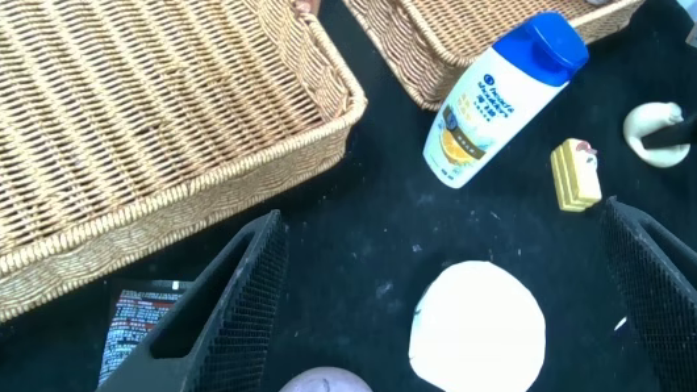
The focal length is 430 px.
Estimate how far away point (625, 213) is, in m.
0.110
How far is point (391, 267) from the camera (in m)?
0.343
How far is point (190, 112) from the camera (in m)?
0.323
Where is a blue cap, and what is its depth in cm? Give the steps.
Position in the image: (543, 48)
Endpoints: (521, 25), (571, 75)
Size in the image = sqrt((571 - 521)^2 + (75 - 25)^2) = 71 px
Actual size: about 4.5 cm
Distance = focal length * actual size / size in the image = 430 * 4.5 / 71 = 27.3 cm
